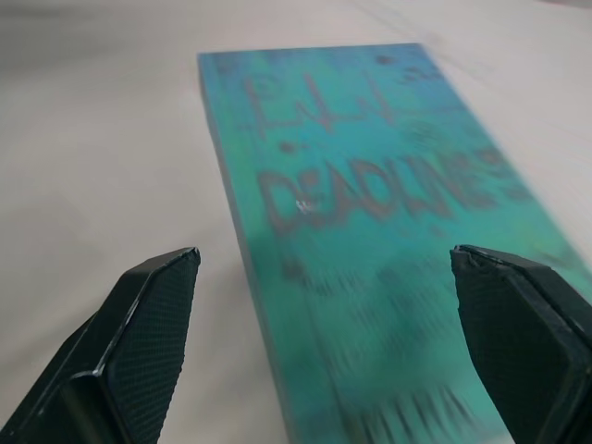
- the point at (129,429) vs the teal book at (371,213) nearer: The point at (129,429).
- the point at (319,89)/the point at (281,185) closer to camera: The point at (281,185).
- the point at (255,185) depth from viewpoint: 16.9cm.
- the point at (448,204) z-depth: 17.8cm.
